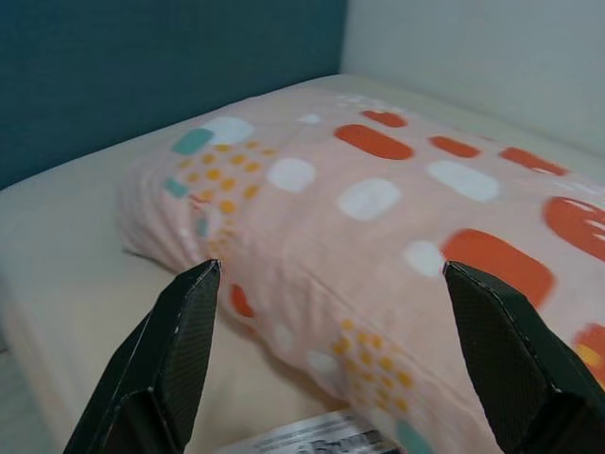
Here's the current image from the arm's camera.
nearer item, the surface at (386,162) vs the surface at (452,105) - The surface at (386,162)
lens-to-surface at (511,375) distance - 7.7 centimeters
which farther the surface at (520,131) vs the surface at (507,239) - The surface at (520,131)
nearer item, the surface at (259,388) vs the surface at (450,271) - The surface at (450,271)
